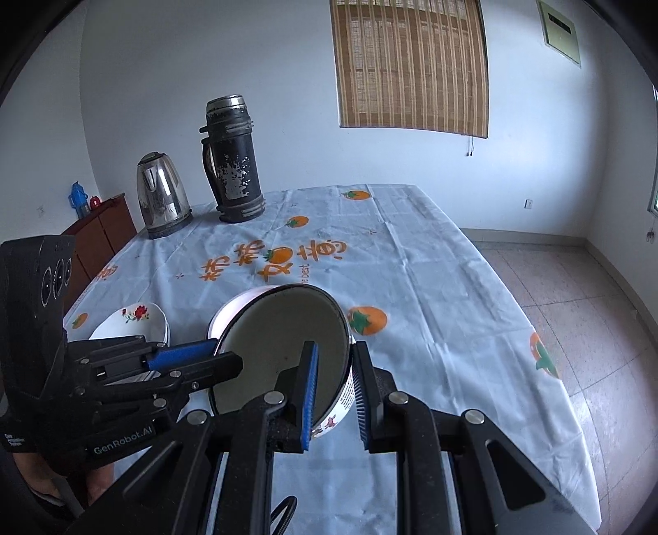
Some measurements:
the spot at pixel (395, 243) compared to the spot at pixel (388, 496), nearer	The spot at pixel (388, 496)
camera-to-spot at pixel (519, 288) distance	1.5 m
nearest pick (the spot at pixel (465, 425), the spot at pixel (460, 138))	The spot at pixel (465, 425)
the spot at pixel (497, 237) distance to camera	2.0 m
